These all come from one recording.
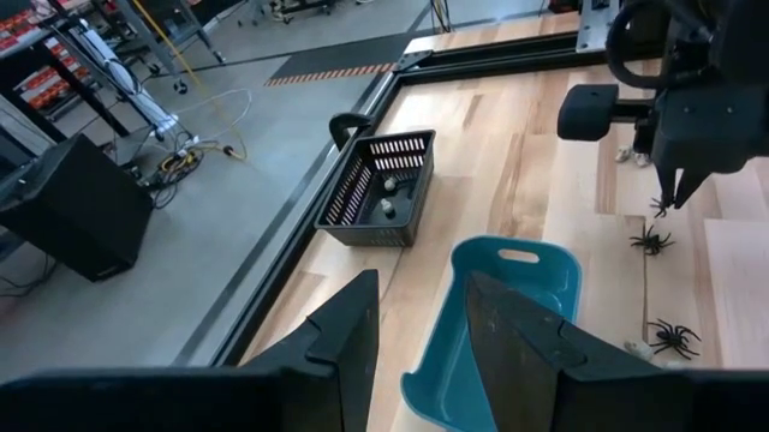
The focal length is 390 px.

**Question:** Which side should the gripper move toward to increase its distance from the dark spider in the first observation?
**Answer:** Left

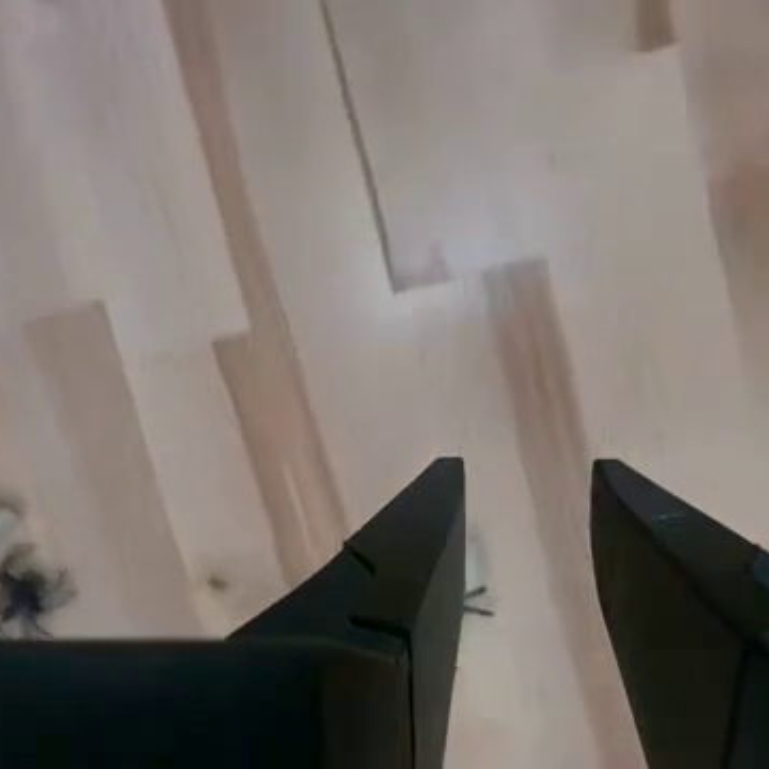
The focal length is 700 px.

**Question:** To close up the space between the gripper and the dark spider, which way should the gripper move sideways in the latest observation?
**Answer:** Left

